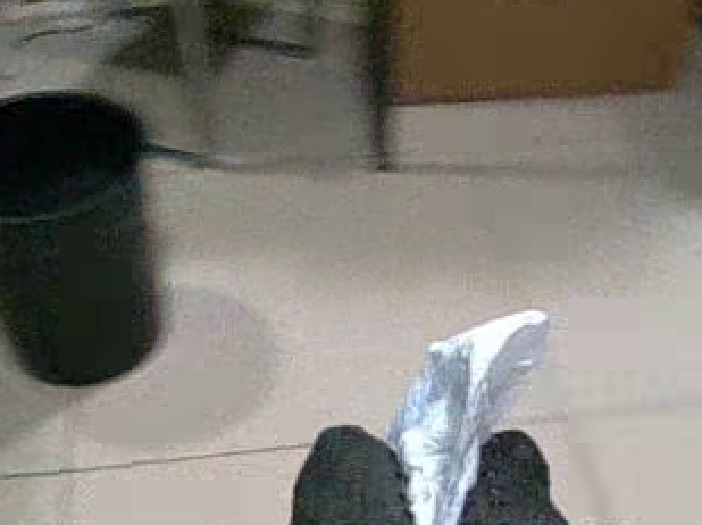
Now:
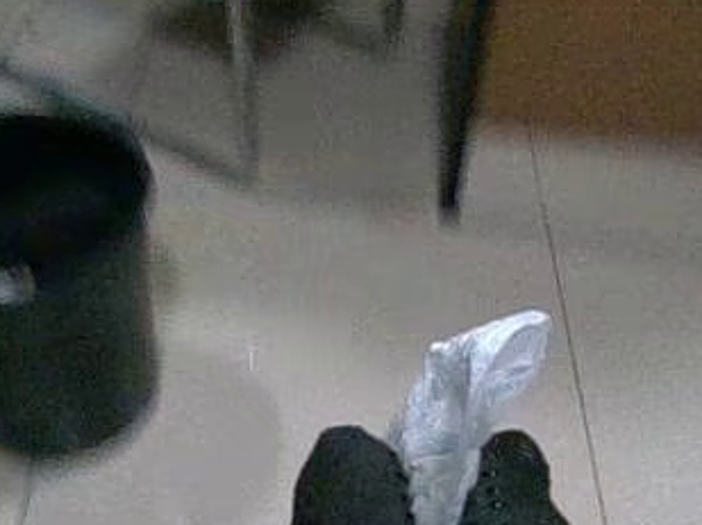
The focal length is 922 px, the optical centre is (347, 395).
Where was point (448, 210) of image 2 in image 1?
[377, 160]
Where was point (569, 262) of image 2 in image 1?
[487, 187]
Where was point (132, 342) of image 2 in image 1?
[145, 265]
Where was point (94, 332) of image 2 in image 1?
[117, 252]
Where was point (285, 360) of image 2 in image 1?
[267, 285]
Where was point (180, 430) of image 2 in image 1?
[189, 346]
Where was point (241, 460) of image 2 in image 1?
[244, 360]
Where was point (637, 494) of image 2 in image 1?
[567, 341]
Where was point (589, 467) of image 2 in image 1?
hidden
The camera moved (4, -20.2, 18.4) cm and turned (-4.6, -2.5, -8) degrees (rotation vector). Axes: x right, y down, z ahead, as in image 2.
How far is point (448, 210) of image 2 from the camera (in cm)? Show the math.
Match in image 1: (377, 160)
Lens distortion: small
Corrected for the turn = (377, 160) rotated by (4.6, 2.5, 8) degrees = (457, 88)
Shift in y = 88 - 210 = -122 px
Pixels from centre = 88 - 395 = -307 px
Depth = (focal length * move down - pixels from centre * move ahead) / shift = (922 * (-20.2) - (-307) * 18.4) / (-122) = (-18624.4 - (-5648.8)) / (-122) = -12975.6 / (-122) = 106.4 cm
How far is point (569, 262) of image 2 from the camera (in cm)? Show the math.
Match in image 1: (487, 187)
Lens distortion: small
Corrected for the turn = (487, 187) rotated by (4.6, 2.5, 8) degrees = (566, 131)
Shift in y = 131 - 262 = -131 px
Pixels from centre = 131 - 395 = -264 px
Depth = (focal length * move down - pixels from centre * move ahead) / shift = (922 * (-20.2) - (-264) * 18.4) / (-131) = (-18624.4 - (-4857.6)) / (-131) = -13766.8 / (-131) = 105.1 cm
